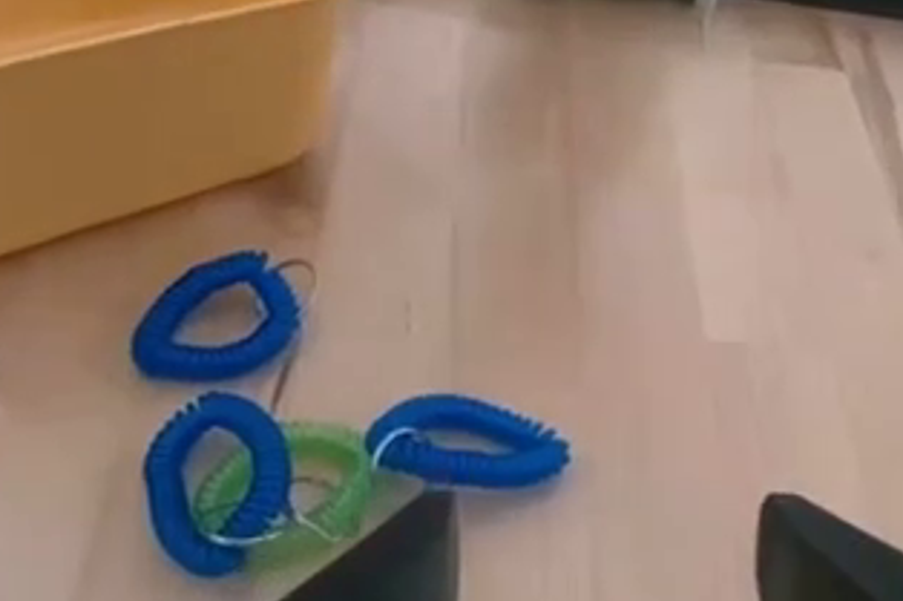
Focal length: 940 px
> In a horizontally flipped print of this photo, which half, left or right, should you tell a friend to check for the blue coil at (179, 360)?
right
> Would lifting the blue coil straight up in the picture leave it on the right side of the image?
no
